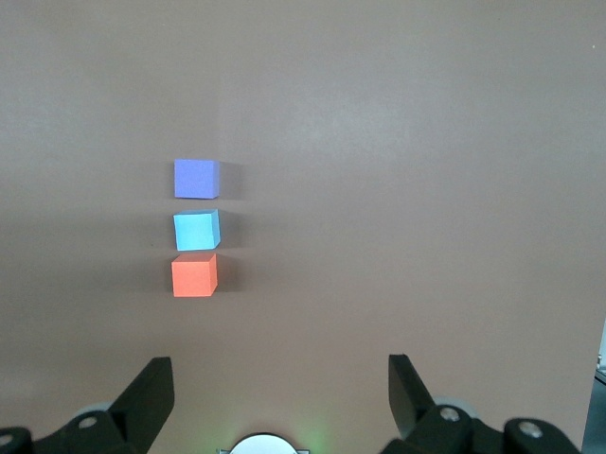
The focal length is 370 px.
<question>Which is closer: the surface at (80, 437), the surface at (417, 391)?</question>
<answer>the surface at (80, 437)</answer>
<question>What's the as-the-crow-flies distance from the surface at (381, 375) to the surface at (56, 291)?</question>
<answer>Best guess: 631 millimetres.</answer>
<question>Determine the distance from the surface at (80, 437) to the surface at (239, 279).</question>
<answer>Estimated: 583 millimetres.</answer>
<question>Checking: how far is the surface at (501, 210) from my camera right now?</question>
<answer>675 millimetres or so.</answer>
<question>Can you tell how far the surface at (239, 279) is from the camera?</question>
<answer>It's roughly 675 millimetres from the lens.</answer>
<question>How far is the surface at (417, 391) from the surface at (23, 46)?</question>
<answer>Around 765 millimetres, point to point.</answer>
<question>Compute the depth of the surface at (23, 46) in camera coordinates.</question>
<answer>589 millimetres from the camera.</answer>
